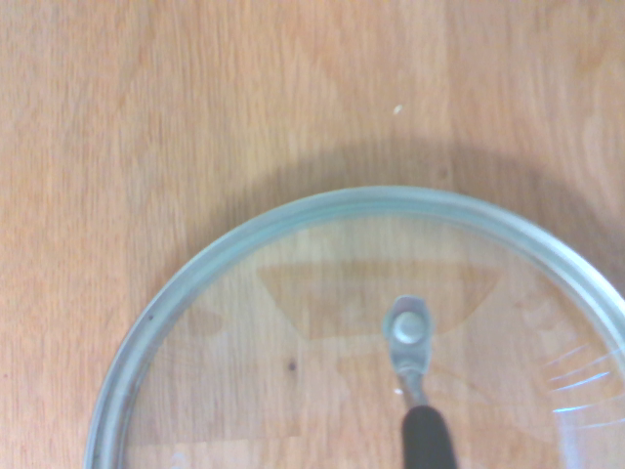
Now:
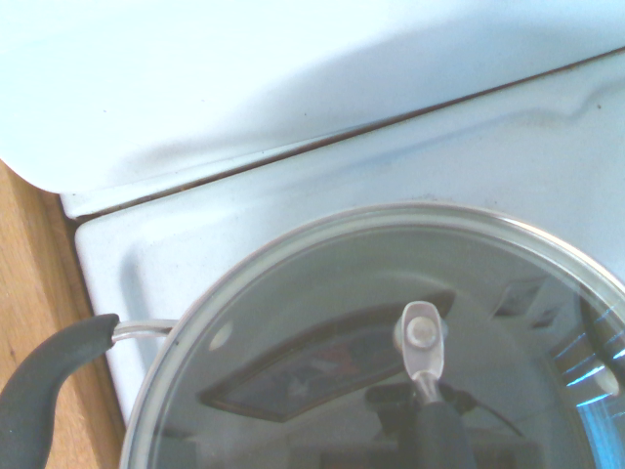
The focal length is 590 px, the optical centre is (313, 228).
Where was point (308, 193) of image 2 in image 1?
out of view
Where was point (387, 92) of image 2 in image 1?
out of view
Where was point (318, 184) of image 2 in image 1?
out of view
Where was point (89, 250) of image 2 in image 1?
out of view
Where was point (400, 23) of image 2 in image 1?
out of view
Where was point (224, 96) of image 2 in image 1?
out of view
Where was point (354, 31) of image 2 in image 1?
out of view
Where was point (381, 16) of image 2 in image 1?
out of view
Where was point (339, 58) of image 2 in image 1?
out of view
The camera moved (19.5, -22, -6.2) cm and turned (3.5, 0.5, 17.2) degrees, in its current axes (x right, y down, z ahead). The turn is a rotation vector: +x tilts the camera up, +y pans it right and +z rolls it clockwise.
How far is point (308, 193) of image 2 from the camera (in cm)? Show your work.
In image 1: out of view, so can't triangulate
Estimated depth: about 28.2 cm
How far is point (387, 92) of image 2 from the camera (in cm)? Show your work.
In image 1: out of view, so can't triangulate
Estimated depth: about 25.9 cm
